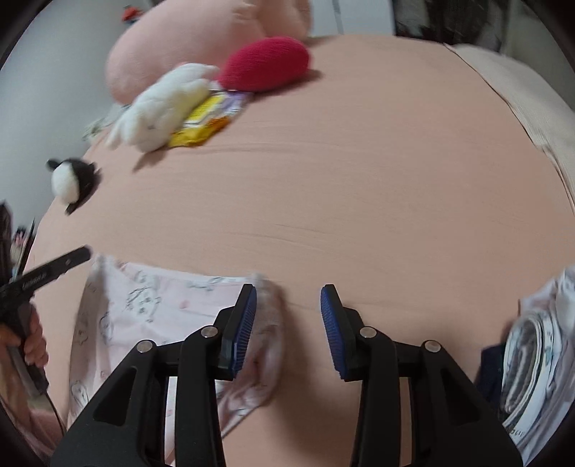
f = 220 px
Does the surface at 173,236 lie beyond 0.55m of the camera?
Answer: no
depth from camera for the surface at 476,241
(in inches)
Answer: Maybe 5.6in.
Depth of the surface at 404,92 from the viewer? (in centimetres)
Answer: Approximately 28.1cm.
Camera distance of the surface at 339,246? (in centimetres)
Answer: The camera is 17.5cm from the surface at 339,246.
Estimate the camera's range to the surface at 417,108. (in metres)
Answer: About 0.250m from the camera.
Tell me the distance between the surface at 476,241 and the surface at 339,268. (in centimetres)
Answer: Approximately 13.0cm.
